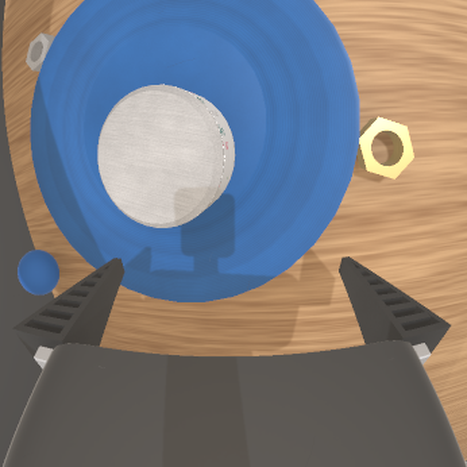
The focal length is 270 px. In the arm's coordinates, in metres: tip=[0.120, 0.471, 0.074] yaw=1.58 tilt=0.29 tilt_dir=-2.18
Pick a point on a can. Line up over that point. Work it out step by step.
Can: pixel (165, 155)
Going straight down, the gripper lands at: (252, 227)
Gap right in the image ≈ -0.043 m
Gap up in the image ≈ 0.046 m
Image right, in the arm's axes = (cos(yaw), sin(yaw)) = (cos(1.58), sin(1.58)) = (-0.009, 1.000)
Image up, in the arm's axes = (-sin(yaw), cos(yaw)) = (-1.000, -0.009)
Move = gap right · image right + gap up · image up = -0.043 · (-0.009, 1.000) + 0.046 · (-1.000, -0.009) = (-0.046, -0.043) m
Goal = tip + move = (0.120, 0.471) + (-0.046, -0.043) = (0.074, 0.428) m
Length of the move = √((-0.046)² + (-0.043)²) = 0.063 m
Lined up to begin with (within 0.02 m)? 0.063 ≥ 0.02, so no
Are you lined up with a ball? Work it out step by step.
Ball: pixel (38, 271)
Going straight down, the gripper lands at: (252, 227)
Gap right in the image ≈ -0.201 m
Gap up in the image ≈ -0.055 m
Image right, in the arm's axes = (cos(yaw), sin(yaw)) = (cos(1.58), sin(1.58)) = (-0.009, 1.000)
Image up, in the arm's axes = (-sin(yaw), cos(yaw)) = (-1.000, -0.009)
Move = gap right · image right + gap up · image up = -0.201 · (-0.009, 1.000) + (-0.055) · (-1.000, -0.009) = (0.057, -0.201) m
Goal = tip + move = (0.120, 0.471) + (0.057, -0.201) = (0.177, 0.270) m
Length of the move = √(0.057² + (-0.201)²) = 0.209 m
Lined up (within 0.02 m)? 0.209 ≥ 0.02, so no
